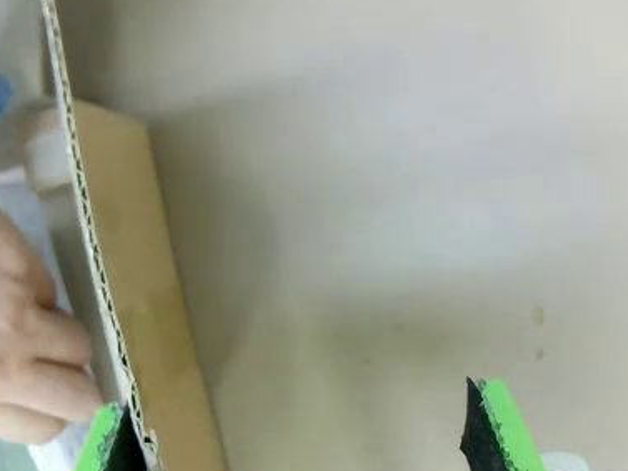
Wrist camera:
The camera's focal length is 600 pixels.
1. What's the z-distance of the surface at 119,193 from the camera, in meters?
0.280 meters
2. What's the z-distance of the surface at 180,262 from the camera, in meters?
0.344 meters
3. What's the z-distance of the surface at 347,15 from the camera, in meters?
0.326 meters
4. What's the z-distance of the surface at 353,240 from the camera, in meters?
0.331 meters
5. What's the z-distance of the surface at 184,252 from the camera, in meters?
0.343 meters
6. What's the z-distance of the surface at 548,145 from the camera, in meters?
0.316 meters
